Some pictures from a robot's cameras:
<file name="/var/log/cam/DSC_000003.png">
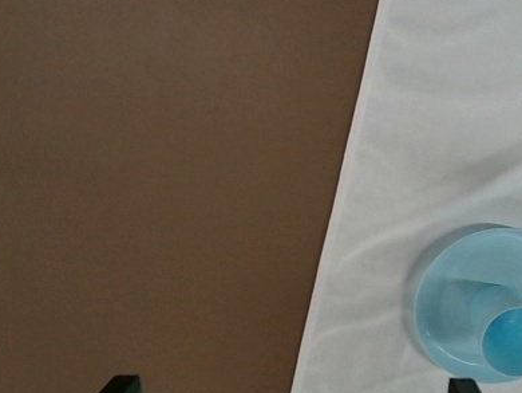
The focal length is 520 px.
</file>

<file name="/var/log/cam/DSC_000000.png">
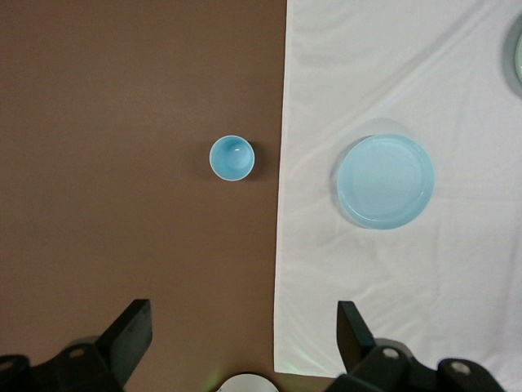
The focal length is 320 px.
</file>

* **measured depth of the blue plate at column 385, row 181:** 0.609m
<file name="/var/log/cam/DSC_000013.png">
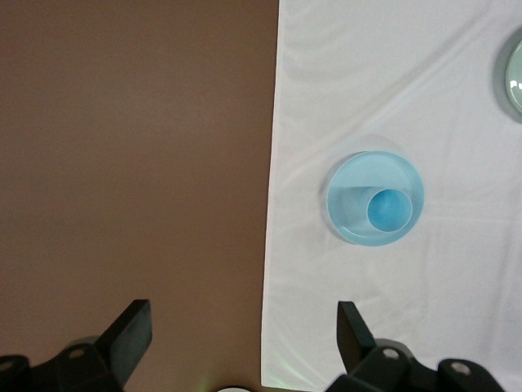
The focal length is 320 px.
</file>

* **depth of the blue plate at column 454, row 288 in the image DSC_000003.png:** 0.555m
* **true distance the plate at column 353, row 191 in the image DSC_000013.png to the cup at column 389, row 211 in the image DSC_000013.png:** 0.073m
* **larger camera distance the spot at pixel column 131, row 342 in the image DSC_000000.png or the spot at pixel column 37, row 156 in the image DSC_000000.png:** the spot at pixel column 37, row 156 in the image DSC_000000.png
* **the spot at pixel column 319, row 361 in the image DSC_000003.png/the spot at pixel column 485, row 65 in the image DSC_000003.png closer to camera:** the spot at pixel column 485, row 65 in the image DSC_000003.png
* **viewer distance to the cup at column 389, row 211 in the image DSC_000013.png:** 0.575m
